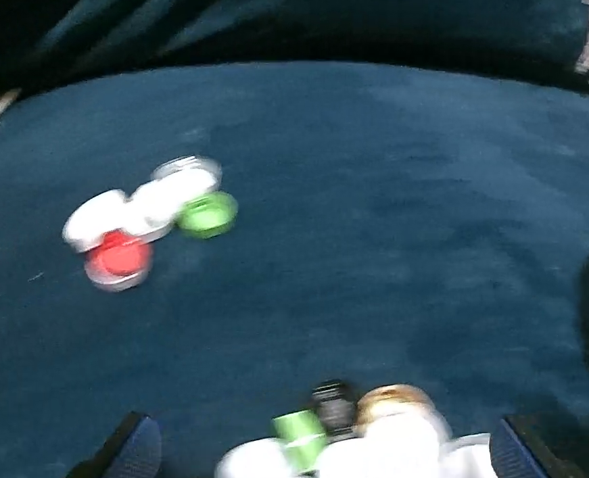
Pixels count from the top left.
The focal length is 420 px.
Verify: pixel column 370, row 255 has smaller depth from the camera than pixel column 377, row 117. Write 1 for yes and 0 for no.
1
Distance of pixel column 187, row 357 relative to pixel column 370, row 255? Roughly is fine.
143 millimeters.
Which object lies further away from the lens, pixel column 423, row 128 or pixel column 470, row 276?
Pixel column 423, row 128.
